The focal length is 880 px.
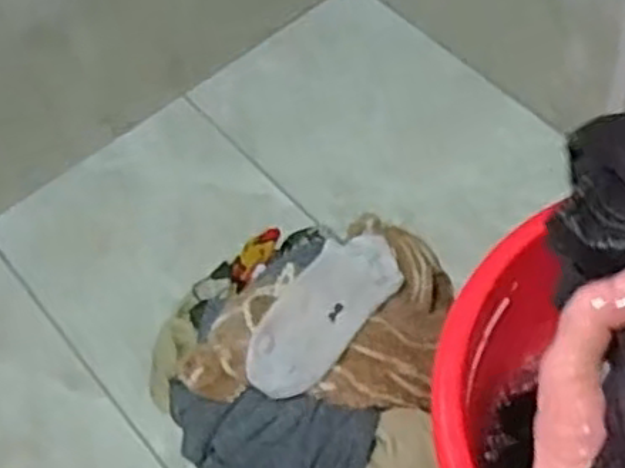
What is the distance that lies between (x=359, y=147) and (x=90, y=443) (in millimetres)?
474

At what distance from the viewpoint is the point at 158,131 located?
48.08 inches

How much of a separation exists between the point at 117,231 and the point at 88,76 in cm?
19.7

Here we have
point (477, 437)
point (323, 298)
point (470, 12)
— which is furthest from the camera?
point (470, 12)

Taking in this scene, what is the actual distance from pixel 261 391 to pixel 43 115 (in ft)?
1.696

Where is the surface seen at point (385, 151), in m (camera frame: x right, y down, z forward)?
(0.093, -0.104, 1.119)

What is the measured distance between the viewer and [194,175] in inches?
45.49

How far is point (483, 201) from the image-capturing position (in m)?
1.042

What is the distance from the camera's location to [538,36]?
1.020 metres

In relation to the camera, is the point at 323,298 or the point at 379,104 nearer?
the point at 323,298

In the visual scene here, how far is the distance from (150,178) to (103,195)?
0.064 m

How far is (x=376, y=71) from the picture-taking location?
1195mm

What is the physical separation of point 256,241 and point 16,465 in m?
0.351

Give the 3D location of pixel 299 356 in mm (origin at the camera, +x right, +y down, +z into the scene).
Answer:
(-11, 116, 838)

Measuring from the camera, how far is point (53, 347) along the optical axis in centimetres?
107.0

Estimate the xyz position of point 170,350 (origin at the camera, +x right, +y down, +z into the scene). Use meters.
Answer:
(-0.148, 0.124, 0.957)

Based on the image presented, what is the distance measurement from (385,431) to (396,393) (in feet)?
0.126

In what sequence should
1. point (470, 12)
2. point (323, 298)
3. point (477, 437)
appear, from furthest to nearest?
point (470, 12) > point (323, 298) > point (477, 437)

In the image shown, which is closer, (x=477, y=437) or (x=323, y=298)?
(x=477, y=437)

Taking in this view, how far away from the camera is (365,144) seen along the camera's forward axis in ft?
3.714

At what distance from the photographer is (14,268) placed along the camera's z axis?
114.4 centimetres

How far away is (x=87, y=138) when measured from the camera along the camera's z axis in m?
1.200
